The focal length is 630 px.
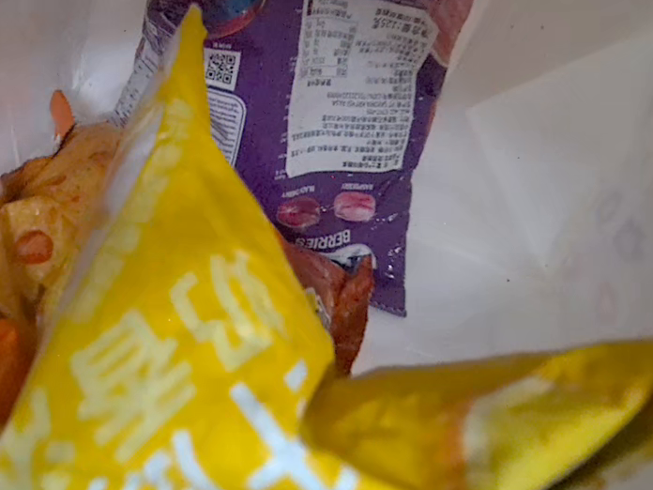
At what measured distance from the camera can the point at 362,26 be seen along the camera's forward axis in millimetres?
195

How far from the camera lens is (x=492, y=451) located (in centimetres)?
8.0

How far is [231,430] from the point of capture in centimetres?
8.0

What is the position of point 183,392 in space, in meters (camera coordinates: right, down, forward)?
(-0.018, 0.017, 0.080)

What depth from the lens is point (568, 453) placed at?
0.079 metres

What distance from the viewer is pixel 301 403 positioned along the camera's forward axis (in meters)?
0.083

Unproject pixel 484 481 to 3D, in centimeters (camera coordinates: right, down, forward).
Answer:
(1.6, 2.4, 8.0)

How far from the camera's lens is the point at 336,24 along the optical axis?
7.56 inches

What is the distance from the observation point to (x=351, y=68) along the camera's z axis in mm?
200

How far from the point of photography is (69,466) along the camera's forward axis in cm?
7.8

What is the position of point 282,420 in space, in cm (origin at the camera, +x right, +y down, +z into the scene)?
(-0.6, 2.0, 8.1)

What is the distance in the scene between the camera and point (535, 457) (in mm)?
79
